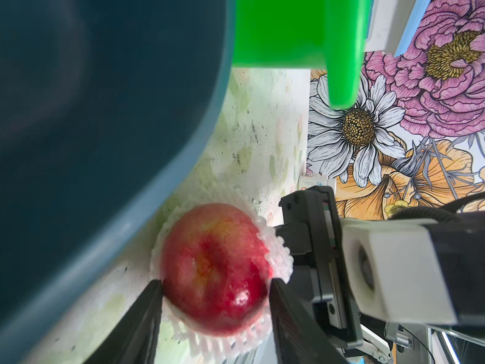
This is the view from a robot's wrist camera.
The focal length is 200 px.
Tell me how much farther the gripper must advance to line up with the seventh apple at (214, 262). Answer: Roughly 6 millimetres.
side-to-side offset of the seventh apple at (214, 262) from fingertips Answer: Left: 2 millimetres.
